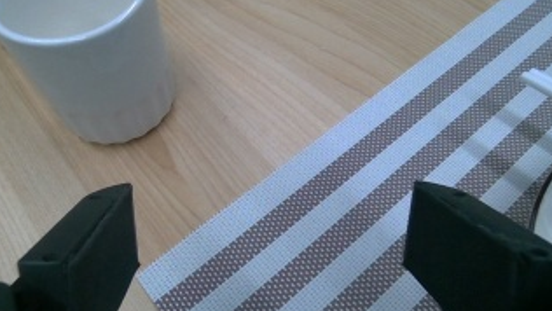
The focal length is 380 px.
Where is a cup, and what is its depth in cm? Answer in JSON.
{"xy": [74, 16], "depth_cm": 17.8}
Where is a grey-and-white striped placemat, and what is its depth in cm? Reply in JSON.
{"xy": [294, 306], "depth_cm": 15.3}
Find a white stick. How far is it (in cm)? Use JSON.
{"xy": [540, 81], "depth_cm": 15.7}
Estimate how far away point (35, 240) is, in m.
0.169
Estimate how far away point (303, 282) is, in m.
0.158
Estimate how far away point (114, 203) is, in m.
0.086
